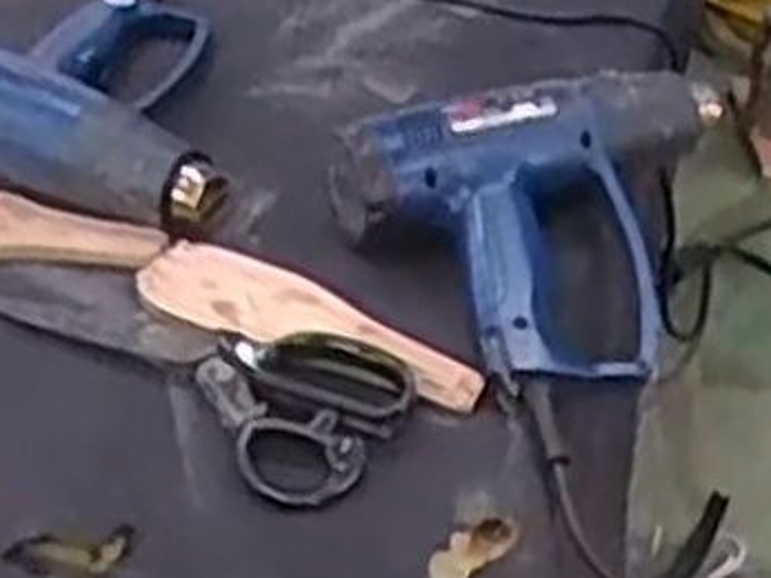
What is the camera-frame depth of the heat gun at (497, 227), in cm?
89.2
